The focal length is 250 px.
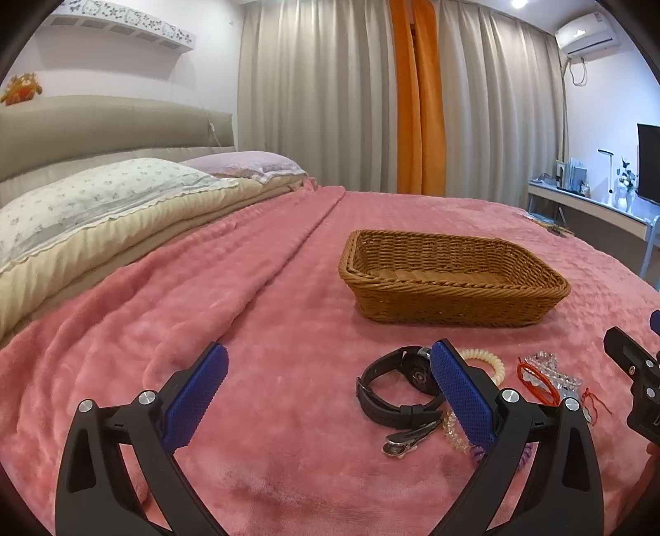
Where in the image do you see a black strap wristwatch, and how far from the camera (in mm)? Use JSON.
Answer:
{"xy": [398, 385], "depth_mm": 187}

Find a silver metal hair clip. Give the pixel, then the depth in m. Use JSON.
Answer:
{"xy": [406, 437], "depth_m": 0.134}

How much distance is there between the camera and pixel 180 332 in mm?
197

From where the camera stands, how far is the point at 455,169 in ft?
5.948

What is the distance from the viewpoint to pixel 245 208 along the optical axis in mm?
685

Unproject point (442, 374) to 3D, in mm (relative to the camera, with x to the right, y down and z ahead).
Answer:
(47, 42, 93)

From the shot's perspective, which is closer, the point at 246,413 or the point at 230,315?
the point at 246,413

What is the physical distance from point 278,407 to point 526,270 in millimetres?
372

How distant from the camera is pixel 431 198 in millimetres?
1236

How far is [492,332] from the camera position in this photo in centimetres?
23.8

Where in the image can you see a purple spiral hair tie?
(477, 453)

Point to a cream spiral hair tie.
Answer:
(489,359)

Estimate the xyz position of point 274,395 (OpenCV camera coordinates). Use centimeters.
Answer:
(-4.2, 9.5, 17.8)

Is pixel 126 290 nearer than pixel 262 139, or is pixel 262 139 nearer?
pixel 126 290

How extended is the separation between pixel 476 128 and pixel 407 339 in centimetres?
223.5

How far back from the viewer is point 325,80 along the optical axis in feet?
5.432

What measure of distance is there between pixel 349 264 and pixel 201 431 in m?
0.206

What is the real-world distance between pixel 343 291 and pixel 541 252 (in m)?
0.546

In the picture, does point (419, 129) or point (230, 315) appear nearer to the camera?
point (230, 315)

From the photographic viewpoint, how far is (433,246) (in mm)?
377

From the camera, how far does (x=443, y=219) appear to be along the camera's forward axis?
75.9 cm
